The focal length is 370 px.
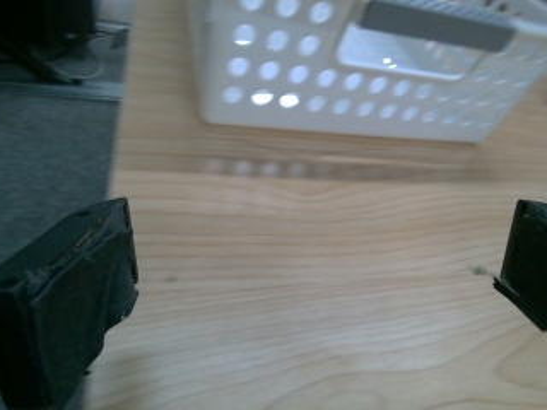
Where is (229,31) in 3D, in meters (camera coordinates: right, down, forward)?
(-0.019, -0.074, 0.158)

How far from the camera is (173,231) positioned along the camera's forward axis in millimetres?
147

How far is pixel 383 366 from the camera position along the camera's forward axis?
0.131m

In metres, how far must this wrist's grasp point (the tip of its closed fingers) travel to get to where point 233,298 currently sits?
0.043

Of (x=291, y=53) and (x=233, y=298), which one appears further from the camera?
(x=291, y=53)

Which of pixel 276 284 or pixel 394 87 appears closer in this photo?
pixel 276 284

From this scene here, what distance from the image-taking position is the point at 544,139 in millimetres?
286

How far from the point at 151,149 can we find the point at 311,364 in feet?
0.387

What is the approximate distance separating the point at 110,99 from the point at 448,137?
3.849 ft

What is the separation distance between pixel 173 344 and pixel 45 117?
117.3 centimetres

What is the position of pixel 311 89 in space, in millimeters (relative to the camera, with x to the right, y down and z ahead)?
(20, -59, 189)

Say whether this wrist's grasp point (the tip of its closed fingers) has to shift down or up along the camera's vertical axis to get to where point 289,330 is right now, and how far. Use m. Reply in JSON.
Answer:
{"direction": "down", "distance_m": 0.037}

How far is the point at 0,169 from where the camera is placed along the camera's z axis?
3.009 feet

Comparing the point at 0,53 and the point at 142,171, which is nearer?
the point at 142,171

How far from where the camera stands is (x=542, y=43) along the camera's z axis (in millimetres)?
188

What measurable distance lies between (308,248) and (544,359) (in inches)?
4.18

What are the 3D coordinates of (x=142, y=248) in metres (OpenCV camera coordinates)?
(-0.049, 0.016, 0.140)

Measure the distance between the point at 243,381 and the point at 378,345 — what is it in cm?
5.2

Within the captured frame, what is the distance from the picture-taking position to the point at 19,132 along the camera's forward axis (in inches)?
39.70

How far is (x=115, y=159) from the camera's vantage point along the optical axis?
0.166 metres

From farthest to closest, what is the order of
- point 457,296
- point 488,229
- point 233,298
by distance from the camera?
point 488,229 > point 457,296 > point 233,298

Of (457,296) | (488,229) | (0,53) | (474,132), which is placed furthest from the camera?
(0,53)

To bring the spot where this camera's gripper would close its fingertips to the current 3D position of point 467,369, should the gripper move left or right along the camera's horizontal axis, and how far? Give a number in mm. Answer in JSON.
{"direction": "right", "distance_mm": 61}

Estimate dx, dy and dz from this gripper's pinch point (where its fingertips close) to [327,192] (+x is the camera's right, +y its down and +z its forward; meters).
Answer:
(0.015, -0.014, 0.071)

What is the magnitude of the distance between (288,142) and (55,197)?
0.880 metres

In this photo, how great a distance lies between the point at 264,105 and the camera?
0.629 ft

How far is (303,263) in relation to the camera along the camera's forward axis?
0.152 metres
